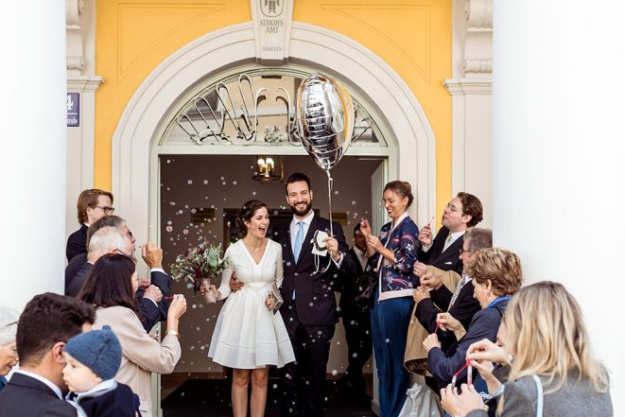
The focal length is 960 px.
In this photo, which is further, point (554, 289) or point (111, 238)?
point (111, 238)

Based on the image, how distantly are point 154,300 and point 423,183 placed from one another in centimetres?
328

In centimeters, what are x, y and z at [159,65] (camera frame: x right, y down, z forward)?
(-121, -113, 759)

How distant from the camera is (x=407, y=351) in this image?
626cm

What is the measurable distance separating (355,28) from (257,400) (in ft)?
10.2

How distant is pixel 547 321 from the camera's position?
2.77 meters

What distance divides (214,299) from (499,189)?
254cm

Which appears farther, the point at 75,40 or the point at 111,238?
the point at 75,40

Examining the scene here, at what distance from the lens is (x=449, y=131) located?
758cm

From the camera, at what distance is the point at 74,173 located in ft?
24.4

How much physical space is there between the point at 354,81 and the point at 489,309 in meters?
3.99

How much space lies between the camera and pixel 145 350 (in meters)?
4.15

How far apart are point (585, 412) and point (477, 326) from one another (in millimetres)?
1196

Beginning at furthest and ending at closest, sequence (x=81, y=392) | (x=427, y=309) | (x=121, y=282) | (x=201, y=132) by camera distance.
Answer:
(x=201, y=132)
(x=427, y=309)
(x=121, y=282)
(x=81, y=392)

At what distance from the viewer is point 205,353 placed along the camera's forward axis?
1192 cm

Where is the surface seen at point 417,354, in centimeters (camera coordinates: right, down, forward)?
(68, 94, 618)

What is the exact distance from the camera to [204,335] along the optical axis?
12.2 metres

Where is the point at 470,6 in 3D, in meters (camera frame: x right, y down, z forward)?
(1.21, -1.55, 7.35)

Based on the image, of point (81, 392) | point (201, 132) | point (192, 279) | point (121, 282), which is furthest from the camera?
point (201, 132)

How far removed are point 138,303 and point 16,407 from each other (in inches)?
86.6

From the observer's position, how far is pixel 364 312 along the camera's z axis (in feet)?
25.5

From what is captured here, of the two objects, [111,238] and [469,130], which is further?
[469,130]

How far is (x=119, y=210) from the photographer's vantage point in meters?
7.47
